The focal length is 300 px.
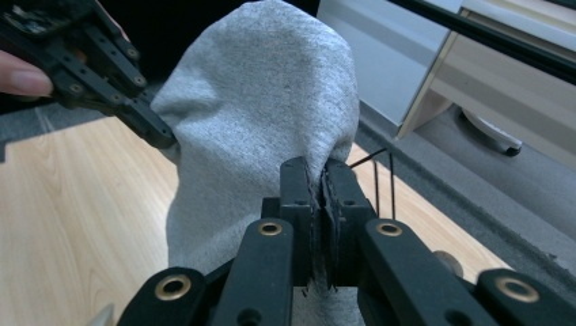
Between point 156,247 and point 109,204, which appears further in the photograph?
point 109,204

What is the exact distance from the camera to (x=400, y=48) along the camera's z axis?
1372 millimetres

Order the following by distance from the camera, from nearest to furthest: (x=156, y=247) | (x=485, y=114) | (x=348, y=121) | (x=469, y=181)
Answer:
(x=348, y=121) < (x=156, y=247) < (x=485, y=114) < (x=469, y=181)

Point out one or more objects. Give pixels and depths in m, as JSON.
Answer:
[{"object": "cloth", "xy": [265, 102], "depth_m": 0.146}]

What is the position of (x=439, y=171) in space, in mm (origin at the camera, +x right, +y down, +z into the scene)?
(748, 44, 1448)

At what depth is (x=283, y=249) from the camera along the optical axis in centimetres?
6.3

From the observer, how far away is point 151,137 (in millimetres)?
208

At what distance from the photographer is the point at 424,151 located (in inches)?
60.83

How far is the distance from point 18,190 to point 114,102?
35.3cm

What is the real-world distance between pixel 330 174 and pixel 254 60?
0.086 m

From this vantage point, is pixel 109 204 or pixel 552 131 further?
pixel 552 131

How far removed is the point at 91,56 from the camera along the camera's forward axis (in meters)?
0.208

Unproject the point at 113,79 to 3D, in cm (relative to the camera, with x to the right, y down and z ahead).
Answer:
(-12.7, -6.1, 21.4)

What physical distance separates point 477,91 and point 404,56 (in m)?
0.352

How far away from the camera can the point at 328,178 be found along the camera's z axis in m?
0.096

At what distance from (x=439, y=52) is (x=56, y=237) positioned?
141.4 centimetres

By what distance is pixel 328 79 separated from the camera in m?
0.119

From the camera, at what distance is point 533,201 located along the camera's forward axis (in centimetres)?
139.0
